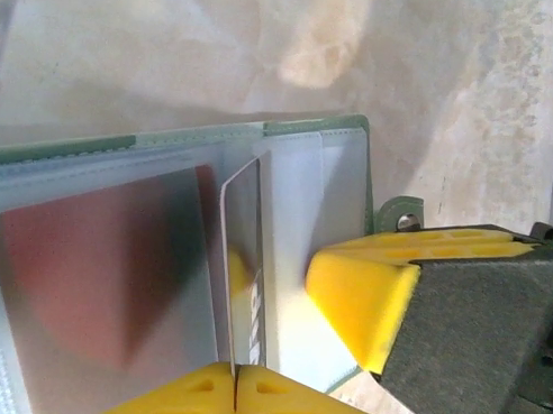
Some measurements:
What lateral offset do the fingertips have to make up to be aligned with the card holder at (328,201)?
right: 1.3 in

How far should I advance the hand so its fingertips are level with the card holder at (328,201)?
3.0 in

